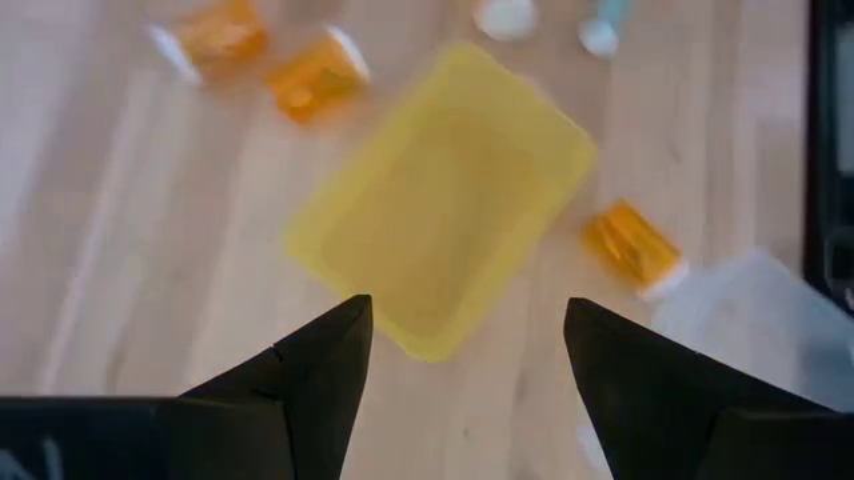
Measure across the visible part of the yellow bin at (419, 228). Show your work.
Actual span ≈ 14.3 cm
Edge pixels: (372, 137), (520, 263)
Apparent span = sqrt((520 - 372)^2 + (263 - 137)^2) = 194 px
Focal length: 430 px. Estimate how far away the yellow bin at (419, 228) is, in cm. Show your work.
Distance = focal length * actual span / apparent span = 430 * 14.3 / 194 = 31.7 cm
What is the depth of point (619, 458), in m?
0.081
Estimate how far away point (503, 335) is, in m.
0.329
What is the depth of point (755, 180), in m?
0.376
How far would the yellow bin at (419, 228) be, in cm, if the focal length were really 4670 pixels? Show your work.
Distance = focal length * actual span / apparent span = 4670 * 14.3 / 194 = 344.2 cm
